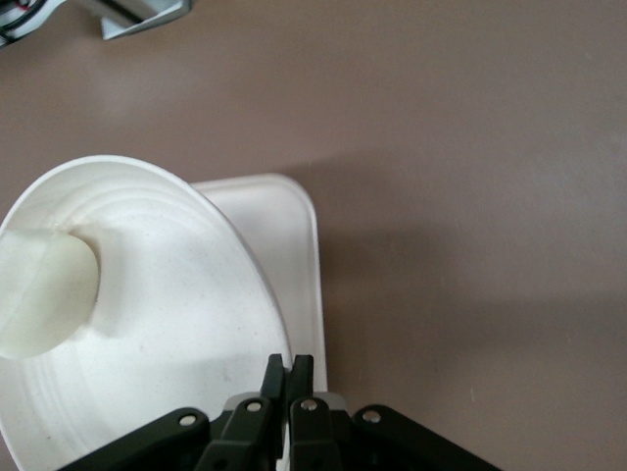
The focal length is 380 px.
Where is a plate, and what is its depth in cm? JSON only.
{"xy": [167, 324], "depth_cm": 19.0}
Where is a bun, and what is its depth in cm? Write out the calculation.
Position in the image: (39, 294)
Endpoints: (49, 230), (49, 349)
Size in pixels = 349 - 230 = 119 px
Real size ≈ 6.1 cm
Depth = focal length * real size / size in pixels = 380 * 6.1 / 119 = 19.5 cm
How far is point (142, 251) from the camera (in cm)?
18.9
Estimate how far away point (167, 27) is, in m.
0.29
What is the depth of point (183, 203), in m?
0.17
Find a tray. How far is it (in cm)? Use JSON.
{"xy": [294, 245], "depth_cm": 25.5}
